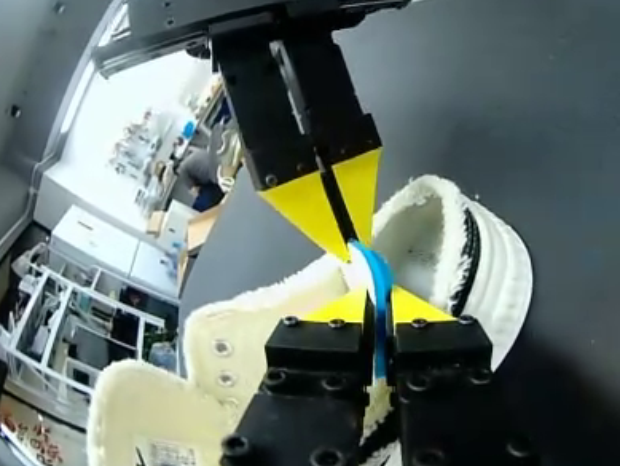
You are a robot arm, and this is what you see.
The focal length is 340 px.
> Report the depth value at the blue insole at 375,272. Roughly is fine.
Roughly 0.12 m from the viewpoint.
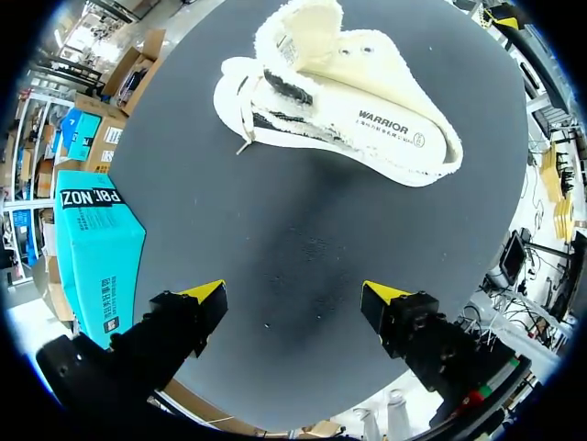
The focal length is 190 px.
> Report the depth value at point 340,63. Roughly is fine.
Roughly 0.12 m from the viewpoint.
